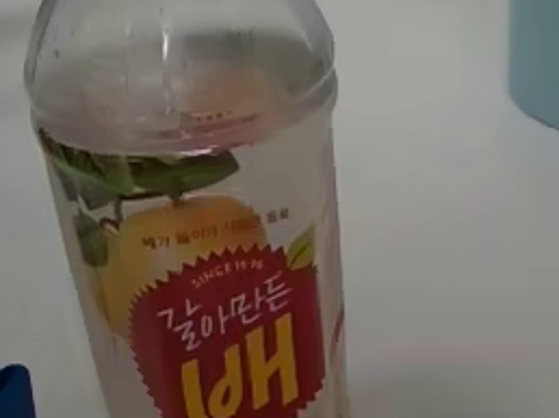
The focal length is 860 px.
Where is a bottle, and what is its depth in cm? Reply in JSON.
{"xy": [180, 107], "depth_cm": 16.5}
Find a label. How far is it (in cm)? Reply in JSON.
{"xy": [213, 323], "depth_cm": 19.0}
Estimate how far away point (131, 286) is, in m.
0.185
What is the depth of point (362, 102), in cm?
48.9
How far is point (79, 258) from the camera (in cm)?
19.1
